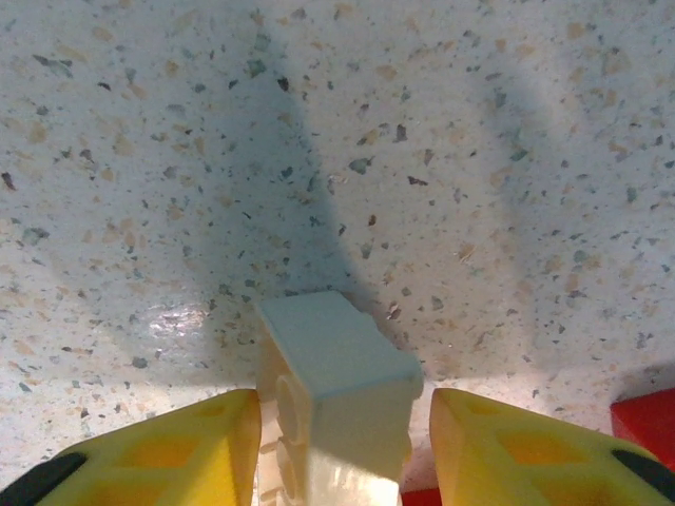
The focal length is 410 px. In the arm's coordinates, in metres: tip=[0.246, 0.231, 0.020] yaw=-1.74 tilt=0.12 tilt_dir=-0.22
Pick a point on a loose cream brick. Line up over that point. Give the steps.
Loose cream brick: at (335, 364)
Where the gripper would land: (345, 410)
Gap right in the image ≈ -0.002 m
Gap up in the image ≈ 0.021 m
Image right, in the arm's axes = (cos(yaw), sin(yaw)) = (cos(-1.74), sin(-1.74)) = (-0.168, -0.986)
Image up, in the arm's axes = (-sin(yaw), cos(yaw)) = (0.986, -0.168)
Move = gap right · image right + gap up · image up = -0.002 · (-0.168, -0.986) + 0.021 · (0.986, -0.168) = (0.021, -0.002) m
Target = tip + move = (0.246, 0.231) + (0.021, -0.002) = (0.267, 0.229) m
Length of the move = √(0.021² + (-0.002)²) = 0.021 m
Lined up before moving (within 0.02 m)? 0.021 ≥ 0.02, so no
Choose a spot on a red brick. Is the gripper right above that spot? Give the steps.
Red brick: at (645, 420)
Where the gripper would land: (345, 410)
Gap right in the image ≈ 0.072 m
Gap up in the image ≈ -0.007 m
Image right, in the arm's axes = (cos(yaw), sin(yaw)) = (cos(-1.74), sin(-1.74)) = (-0.168, -0.986)
Image up, in the arm's axes = (-sin(yaw), cos(yaw)) = (0.986, -0.168)
Move = gap right · image right + gap up · image up = 0.072 · (-0.168, -0.986) + (-0.007) · (0.986, -0.168) = (-0.019, -0.070) m
Target = tip + move = (0.246, 0.231) + (-0.019, -0.070) = (0.227, 0.161) m
Length of the move = √((-0.019)² + (-0.070)²) = 0.073 m
Lined up (within 0.02 m)? 0.073 ≥ 0.02, so no
